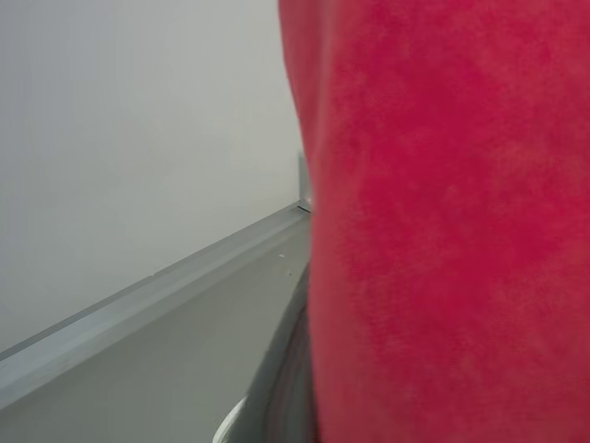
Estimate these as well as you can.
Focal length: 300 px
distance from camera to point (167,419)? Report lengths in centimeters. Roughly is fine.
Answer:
57 cm
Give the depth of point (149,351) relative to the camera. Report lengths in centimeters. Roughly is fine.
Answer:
69 cm
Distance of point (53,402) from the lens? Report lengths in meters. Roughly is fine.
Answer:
0.60 m
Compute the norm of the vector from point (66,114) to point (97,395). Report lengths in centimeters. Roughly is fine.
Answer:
51 cm
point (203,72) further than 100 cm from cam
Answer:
no
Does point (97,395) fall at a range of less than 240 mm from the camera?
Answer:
no
